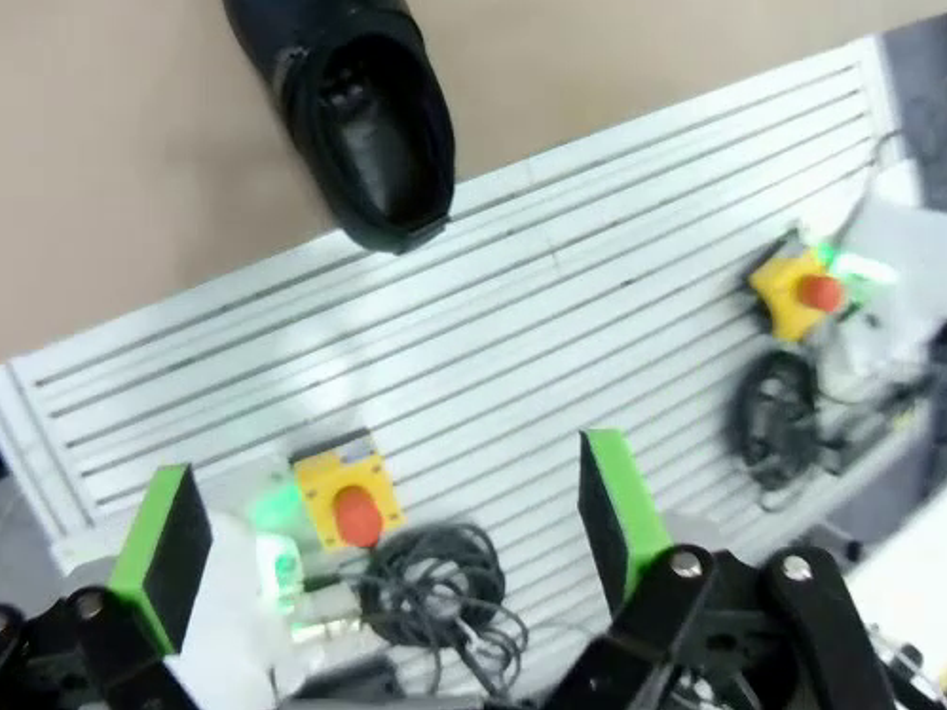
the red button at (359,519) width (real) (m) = 0.037
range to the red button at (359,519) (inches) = 20.0
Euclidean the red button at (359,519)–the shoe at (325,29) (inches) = 14.2
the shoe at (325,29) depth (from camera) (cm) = 33.0
